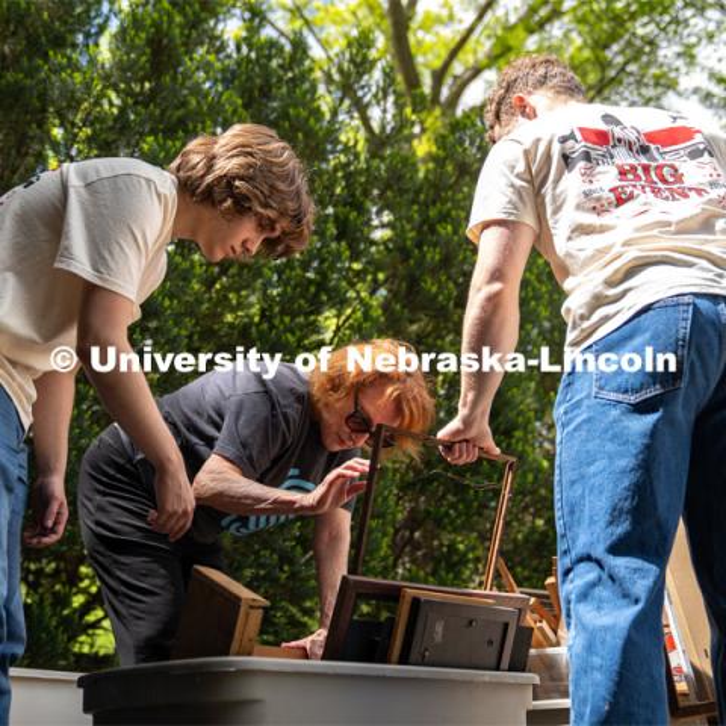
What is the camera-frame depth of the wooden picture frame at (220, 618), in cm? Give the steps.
Opposite edges: (204, 566), (180, 659)
Actual size across the line of sight ≈ 19.1 cm
Size in pixels = √((204 − 180)² + (659 − 566)²) = 96 px
Focal length ≈ 1060 px
Distance = focal length × actual size / size in pixels = 1060 × 19.1 / 96 = 210.9 cm
